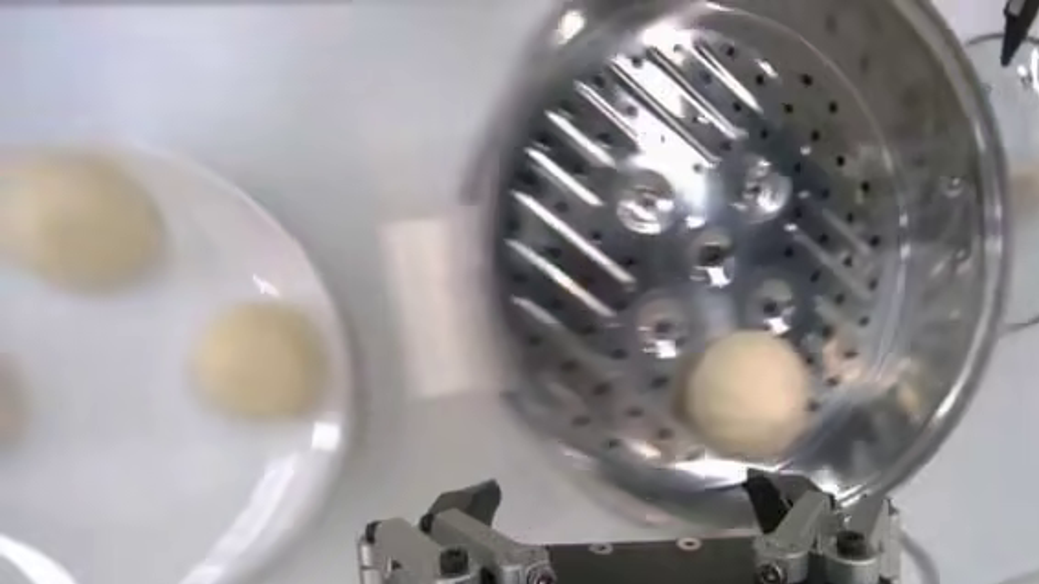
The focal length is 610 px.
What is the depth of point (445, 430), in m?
0.483
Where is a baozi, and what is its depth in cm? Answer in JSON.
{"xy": [744, 392], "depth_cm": 34.2}
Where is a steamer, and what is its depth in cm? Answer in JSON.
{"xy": [735, 168], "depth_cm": 36.7}
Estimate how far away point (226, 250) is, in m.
0.410
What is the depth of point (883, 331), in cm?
40.5
